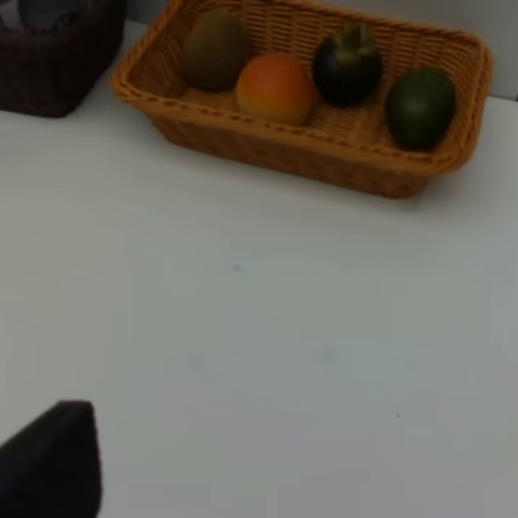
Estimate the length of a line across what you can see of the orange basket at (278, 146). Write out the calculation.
Physical size ~ 29.2 cm
Edge pixels: (128, 53), (480, 125)
Size in pixels = sqrt((480 - 128)**2 + (125 - 53)**2) = 359 px
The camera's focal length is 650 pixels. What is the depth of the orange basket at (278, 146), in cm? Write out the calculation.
Distance from the camera = focal length * physical size / size in pixels = 650 * 29.2 / 359 = 52.9 cm
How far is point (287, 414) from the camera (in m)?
0.423
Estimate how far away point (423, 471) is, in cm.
40.3
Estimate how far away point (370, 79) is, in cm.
57.4
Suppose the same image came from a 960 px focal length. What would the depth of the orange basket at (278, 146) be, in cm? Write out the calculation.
Distance from the camera = focal length * physical size / size in pixels = 960 * 29.2 / 359 = 78.1 cm
